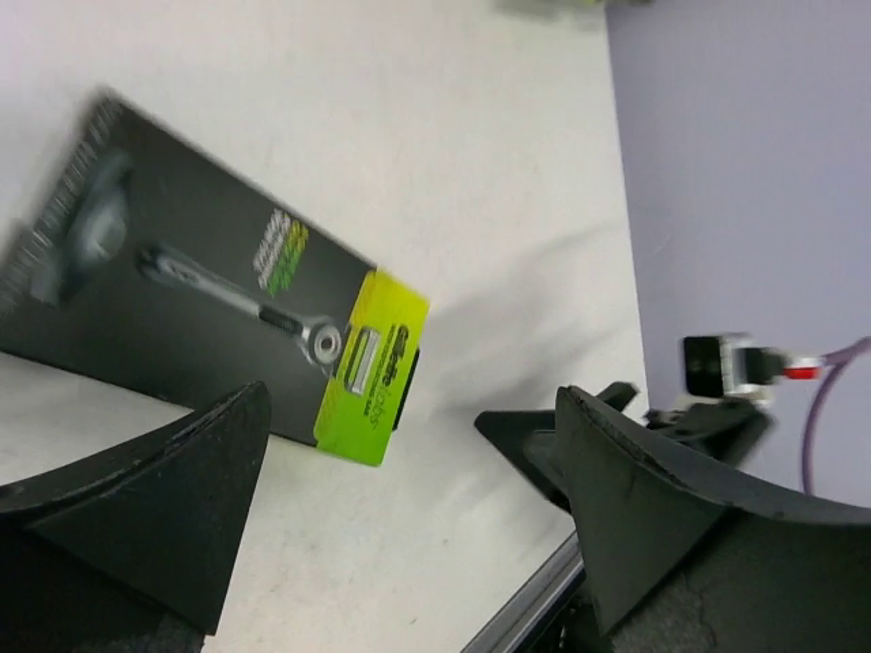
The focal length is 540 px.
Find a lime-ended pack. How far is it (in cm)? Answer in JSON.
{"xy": [161, 279], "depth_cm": 19.8}
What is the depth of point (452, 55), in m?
0.393
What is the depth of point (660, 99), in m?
0.602
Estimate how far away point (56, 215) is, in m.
0.174
